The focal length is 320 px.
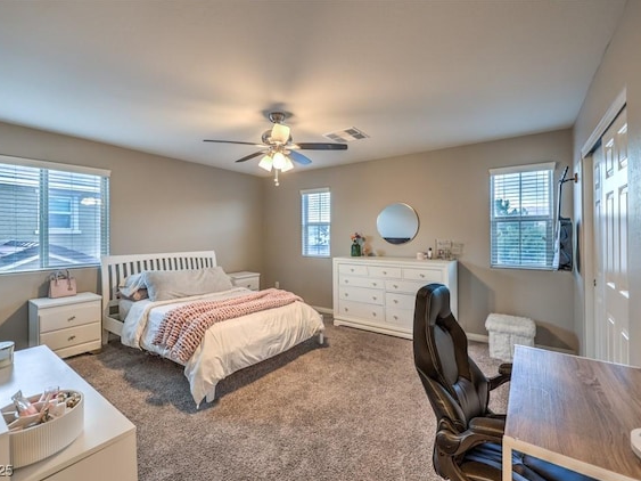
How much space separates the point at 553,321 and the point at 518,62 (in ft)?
9.59

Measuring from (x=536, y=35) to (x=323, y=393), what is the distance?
2952mm

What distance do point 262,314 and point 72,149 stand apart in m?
3.06

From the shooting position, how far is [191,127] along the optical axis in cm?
339

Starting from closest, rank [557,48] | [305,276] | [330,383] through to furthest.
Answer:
[557,48]
[330,383]
[305,276]

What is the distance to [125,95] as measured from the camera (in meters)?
2.62

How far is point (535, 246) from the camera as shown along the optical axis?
3.84m

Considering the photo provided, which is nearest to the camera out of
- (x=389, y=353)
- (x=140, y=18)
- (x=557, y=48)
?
(x=140, y=18)

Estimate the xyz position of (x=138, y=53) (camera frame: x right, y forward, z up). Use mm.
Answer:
(-1191, 2032, 1222)

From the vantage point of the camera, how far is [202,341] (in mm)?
2606

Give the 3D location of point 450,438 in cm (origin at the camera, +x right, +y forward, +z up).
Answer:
(50, 124, -77)

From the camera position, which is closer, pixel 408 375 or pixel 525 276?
pixel 408 375

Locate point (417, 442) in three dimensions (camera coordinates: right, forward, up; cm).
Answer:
(63, 209, -133)

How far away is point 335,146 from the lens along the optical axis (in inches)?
115

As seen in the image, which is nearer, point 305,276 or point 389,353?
point 389,353

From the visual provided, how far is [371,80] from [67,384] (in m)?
2.74

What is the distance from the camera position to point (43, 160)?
3490 mm

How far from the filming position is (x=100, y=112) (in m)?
2.97

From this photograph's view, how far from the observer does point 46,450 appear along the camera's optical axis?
107 cm

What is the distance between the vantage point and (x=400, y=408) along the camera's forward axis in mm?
2496

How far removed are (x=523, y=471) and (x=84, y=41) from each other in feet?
10.2

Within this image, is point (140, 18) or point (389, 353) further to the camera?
point (389, 353)

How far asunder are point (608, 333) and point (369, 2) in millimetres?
2650
